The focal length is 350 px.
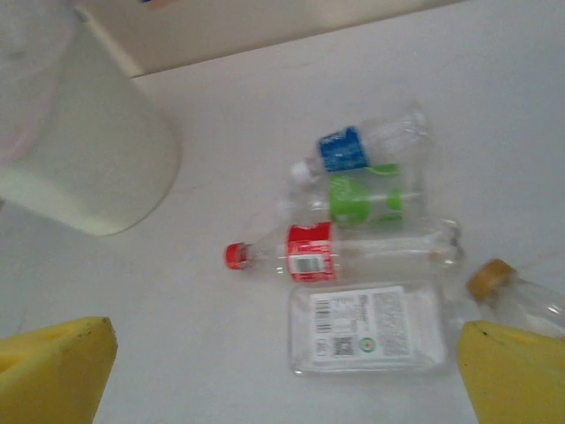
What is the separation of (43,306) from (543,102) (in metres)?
0.716

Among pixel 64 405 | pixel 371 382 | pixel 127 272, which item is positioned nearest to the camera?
pixel 64 405

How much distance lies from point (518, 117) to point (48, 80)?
503 mm

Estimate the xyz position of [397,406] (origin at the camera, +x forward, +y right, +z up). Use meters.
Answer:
(0.310, 0.105, -0.175)

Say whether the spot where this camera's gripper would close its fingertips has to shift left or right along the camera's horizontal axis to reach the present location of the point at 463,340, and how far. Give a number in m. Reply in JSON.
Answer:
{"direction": "right", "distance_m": 0.048}

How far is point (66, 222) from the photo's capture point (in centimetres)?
49.3

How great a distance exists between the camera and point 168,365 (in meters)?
0.403

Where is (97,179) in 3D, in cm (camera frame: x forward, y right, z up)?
(43.4, -23.1, 4.1)

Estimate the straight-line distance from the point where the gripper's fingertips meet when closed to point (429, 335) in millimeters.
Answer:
235

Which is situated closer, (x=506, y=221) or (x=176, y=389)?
(x=506, y=221)

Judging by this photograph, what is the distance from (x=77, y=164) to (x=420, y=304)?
0.398 meters

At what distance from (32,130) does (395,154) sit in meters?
0.377

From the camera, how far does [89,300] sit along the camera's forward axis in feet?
1.603

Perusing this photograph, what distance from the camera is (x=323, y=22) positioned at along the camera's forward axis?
0.568 meters

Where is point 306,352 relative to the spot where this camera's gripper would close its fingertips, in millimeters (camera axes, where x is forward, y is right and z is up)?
(214, 22, -92)

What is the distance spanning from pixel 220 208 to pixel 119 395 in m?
0.259

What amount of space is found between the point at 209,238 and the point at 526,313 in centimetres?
35.7

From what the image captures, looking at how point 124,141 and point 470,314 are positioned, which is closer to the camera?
point 470,314

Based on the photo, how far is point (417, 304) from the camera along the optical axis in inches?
11.70

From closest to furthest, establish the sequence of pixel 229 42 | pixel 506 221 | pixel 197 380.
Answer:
pixel 506 221 < pixel 197 380 < pixel 229 42

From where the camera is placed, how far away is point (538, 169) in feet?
1.181

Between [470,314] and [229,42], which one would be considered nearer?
[470,314]

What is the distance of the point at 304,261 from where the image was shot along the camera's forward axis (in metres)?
0.345

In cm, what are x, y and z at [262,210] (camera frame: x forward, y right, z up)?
(45.7, -2.4, 0.2)

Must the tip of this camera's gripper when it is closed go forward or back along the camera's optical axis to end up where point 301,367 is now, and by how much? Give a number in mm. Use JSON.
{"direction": "forward", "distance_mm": 211}

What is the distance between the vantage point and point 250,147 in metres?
0.515

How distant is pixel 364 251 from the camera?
33.7 centimetres
